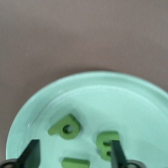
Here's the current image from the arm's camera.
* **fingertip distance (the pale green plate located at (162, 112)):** 93 millimeters
